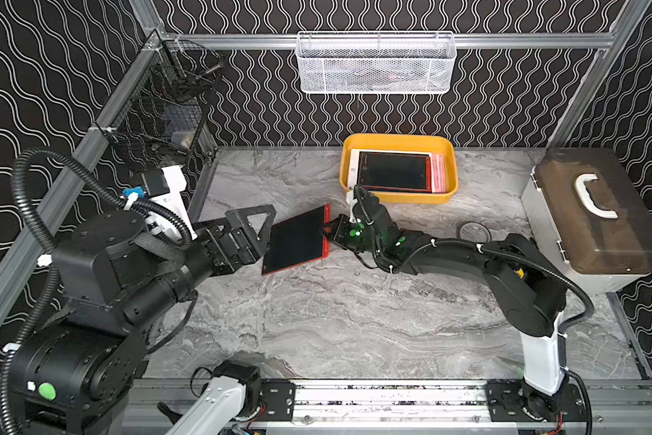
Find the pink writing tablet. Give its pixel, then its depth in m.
(439, 177), 1.125 m
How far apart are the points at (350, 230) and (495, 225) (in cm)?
48.2
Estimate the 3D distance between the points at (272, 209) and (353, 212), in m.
0.254
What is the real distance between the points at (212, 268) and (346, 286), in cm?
53.8
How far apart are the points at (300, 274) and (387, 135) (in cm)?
55.2
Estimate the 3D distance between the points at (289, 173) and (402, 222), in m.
0.398
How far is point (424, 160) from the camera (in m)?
1.153
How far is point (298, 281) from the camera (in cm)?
93.3
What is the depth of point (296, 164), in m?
1.184
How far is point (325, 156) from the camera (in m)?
1.202
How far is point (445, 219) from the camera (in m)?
1.056
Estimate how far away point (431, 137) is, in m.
1.215
